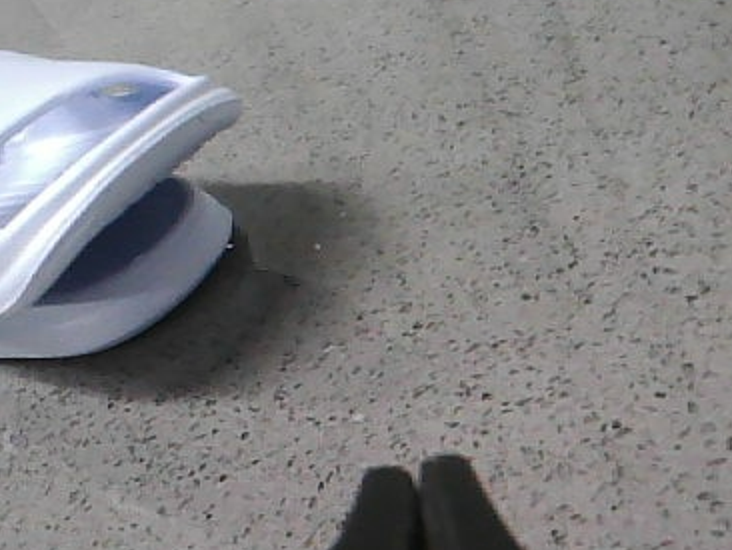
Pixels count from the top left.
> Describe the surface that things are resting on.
It is a hard grey surface covered in small dark speckles.
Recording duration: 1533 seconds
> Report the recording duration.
The recording duration is 1533 seconds.
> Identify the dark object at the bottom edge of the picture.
It appears to be the pair of dark tips of the gripper.
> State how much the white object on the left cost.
Can't tell its price.
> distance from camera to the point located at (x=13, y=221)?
258 millimeters.
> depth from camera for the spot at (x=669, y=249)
252 millimeters.
